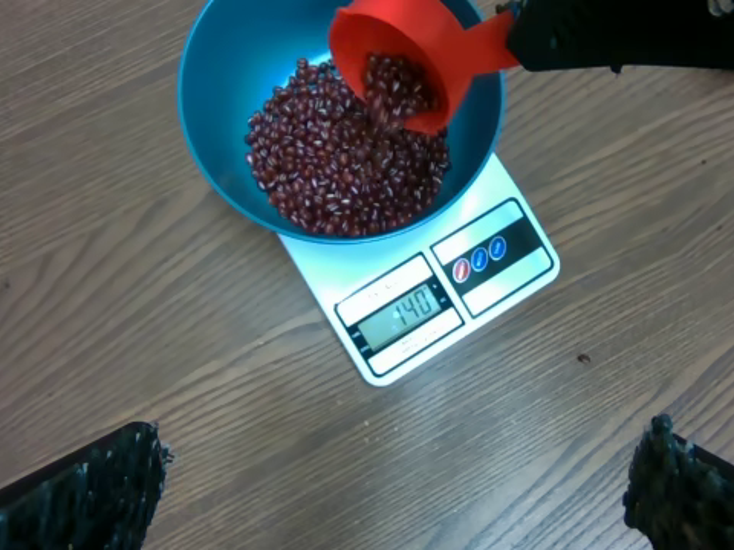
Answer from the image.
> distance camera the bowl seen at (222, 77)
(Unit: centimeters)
It's 28.7 centimeters away.
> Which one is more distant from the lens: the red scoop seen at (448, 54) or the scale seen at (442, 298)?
The scale.
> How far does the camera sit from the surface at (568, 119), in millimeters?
Approximately 357 millimeters.
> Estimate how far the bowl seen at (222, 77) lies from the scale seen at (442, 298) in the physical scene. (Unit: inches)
About 7.3 inches.
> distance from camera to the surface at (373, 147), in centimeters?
Approximately 29.4 centimeters.
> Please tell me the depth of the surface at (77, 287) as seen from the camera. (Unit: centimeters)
Approximately 34.7 centimeters.
